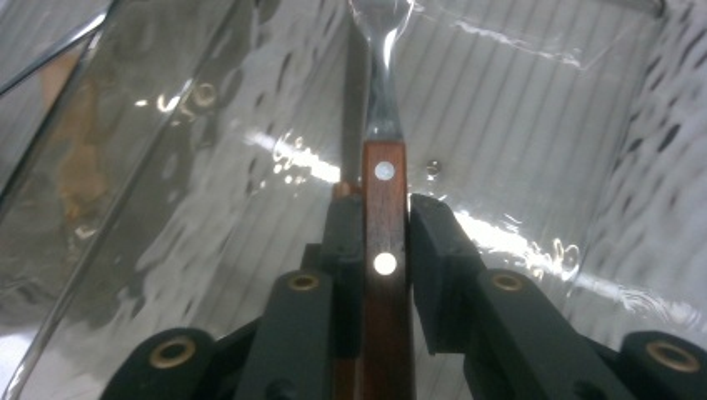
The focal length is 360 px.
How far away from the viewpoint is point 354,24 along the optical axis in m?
0.191

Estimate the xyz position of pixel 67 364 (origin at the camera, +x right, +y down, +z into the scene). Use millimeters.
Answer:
(-134, 77, 168)

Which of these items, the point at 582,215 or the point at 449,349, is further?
the point at 582,215

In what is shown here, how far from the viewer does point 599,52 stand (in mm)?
179

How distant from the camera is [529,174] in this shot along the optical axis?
170mm

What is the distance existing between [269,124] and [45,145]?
0.307 feet

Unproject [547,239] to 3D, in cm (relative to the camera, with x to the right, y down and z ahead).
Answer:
(8.8, 1.8, 16.3)

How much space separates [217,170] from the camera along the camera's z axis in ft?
0.595

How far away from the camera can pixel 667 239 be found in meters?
0.115

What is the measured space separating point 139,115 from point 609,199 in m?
0.198

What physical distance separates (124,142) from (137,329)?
0.091 meters

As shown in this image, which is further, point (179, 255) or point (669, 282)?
point (179, 255)

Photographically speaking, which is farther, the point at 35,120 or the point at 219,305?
the point at 35,120

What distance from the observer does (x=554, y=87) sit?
17.7 cm

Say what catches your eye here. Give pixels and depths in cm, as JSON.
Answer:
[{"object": "wooden-handled utensil", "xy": [384, 219], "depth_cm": 8.9}]

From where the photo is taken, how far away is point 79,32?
7.97 inches

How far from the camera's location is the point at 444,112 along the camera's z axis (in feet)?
0.587

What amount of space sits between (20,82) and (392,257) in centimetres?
23.6
